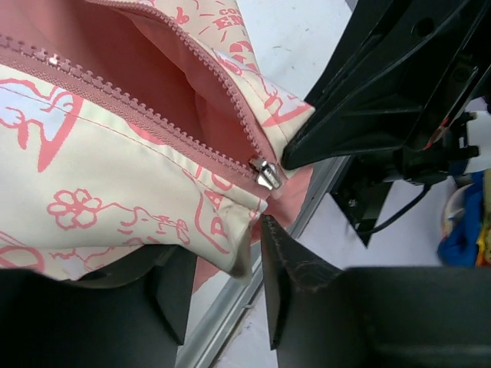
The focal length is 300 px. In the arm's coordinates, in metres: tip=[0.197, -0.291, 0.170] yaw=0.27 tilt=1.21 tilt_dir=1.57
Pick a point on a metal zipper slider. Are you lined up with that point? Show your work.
Metal zipper slider: pixel (266, 172)
Spot straight below the gripper: (228, 220)
Gap right in the picture ≈ 0.005 m
Gap up in the picture ≈ 0.021 m
Picture right, in the arm's axes = (cos(yaw), sin(yaw)) = (cos(0.27), sin(0.27)) = (0.964, 0.267)
Picture up, in the arm's axes = (-sin(yaw), cos(yaw)) = (-0.267, 0.964)
Move = gap right × picture right + gap up × picture up = 0.005 × (0.964, 0.267) + 0.021 × (-0.267, 0.964) = (-0.001, 0.022) m
Goal = tip + move = (0.197, -0.291) + (-0.001, 0.022) = (0.196, -0.269) m
Distance to move = √((-0.001)² + 0.022²) = 0.022 m
Lined up (within 0.02 m)? 0.022 ≥ 0.02, so no
